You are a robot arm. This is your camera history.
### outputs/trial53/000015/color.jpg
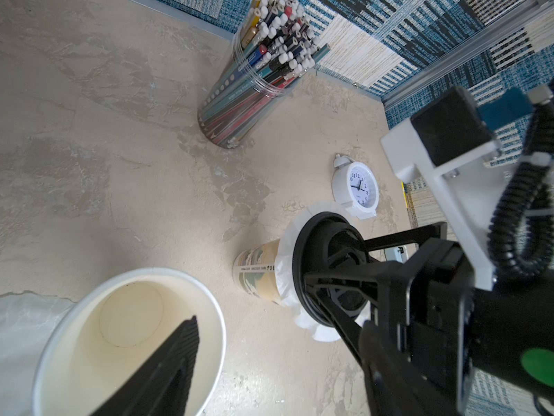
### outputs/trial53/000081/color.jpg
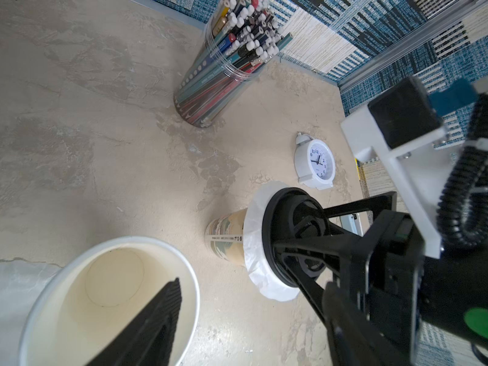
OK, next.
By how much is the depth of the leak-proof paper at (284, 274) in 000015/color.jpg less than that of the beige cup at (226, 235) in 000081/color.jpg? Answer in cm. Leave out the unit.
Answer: 6.9
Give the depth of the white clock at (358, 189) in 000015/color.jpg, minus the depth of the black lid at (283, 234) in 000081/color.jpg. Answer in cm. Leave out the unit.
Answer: 31.4
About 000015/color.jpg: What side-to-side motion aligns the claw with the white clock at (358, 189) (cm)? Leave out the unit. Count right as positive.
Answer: +16.9
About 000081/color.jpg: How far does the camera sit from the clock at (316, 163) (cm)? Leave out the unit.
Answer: 49.9
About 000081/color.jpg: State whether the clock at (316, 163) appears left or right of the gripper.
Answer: right
